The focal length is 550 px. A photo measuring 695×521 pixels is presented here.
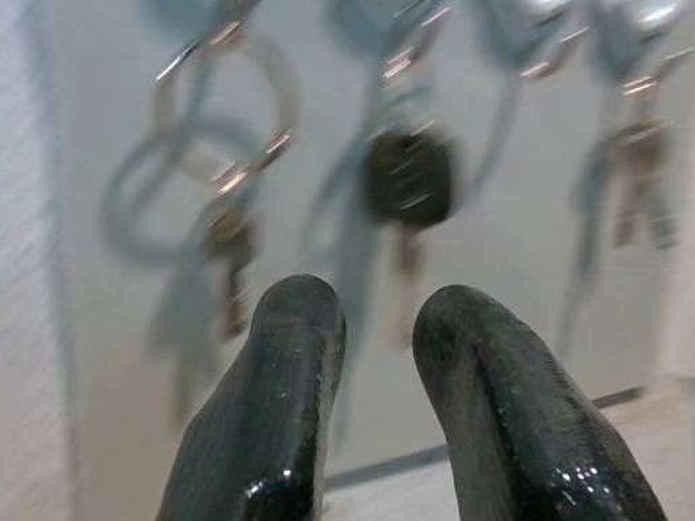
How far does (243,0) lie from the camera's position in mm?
162

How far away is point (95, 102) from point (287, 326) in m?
0.114

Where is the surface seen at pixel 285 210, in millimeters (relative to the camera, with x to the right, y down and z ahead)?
(-21, -17, 185)

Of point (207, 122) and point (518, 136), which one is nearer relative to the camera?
point (207, 122)

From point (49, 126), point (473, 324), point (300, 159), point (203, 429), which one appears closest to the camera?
point (203, 429)

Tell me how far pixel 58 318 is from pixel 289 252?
0.245 ft

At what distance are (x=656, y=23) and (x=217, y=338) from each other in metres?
0.220

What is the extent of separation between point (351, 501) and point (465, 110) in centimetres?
17.0

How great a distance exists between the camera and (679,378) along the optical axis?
341 mm

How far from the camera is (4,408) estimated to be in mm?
168

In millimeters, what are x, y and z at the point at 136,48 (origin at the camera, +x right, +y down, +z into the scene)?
(-60, -60, 155)

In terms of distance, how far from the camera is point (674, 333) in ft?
1.059

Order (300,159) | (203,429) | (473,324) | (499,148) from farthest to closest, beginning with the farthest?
(499,148)
(300,159)
(473,324)
(203,429)

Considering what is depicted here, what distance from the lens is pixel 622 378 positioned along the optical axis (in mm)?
308

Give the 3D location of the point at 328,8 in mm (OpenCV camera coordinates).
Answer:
(-6, -79, 174)

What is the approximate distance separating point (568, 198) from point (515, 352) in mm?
190

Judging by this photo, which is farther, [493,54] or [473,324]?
[493,54]

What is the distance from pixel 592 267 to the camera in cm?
26.6

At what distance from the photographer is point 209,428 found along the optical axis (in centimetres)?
6.2

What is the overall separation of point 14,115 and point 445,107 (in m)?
0.139

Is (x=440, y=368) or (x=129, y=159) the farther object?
(x=129, y=159)

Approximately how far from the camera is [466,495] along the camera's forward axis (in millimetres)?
78

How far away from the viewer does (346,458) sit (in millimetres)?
229
